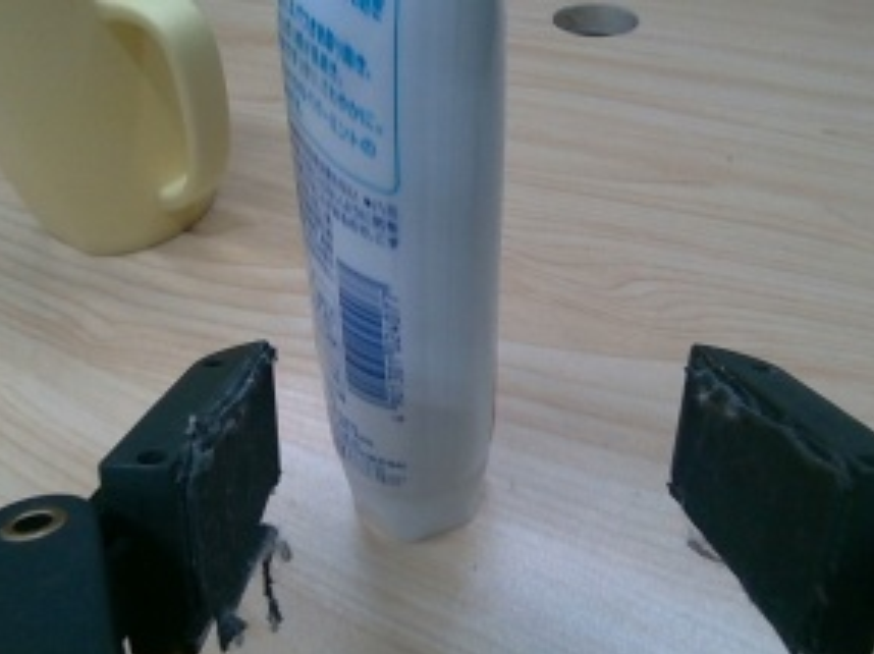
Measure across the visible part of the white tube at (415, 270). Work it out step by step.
True size ≈ 3.4 cm
Opposite edges: (310, 270), (499, 270)
Apparent size = 499 − 310 = 189 px
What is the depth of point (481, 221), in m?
0.11
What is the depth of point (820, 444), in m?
0.07
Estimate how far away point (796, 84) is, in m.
0.33
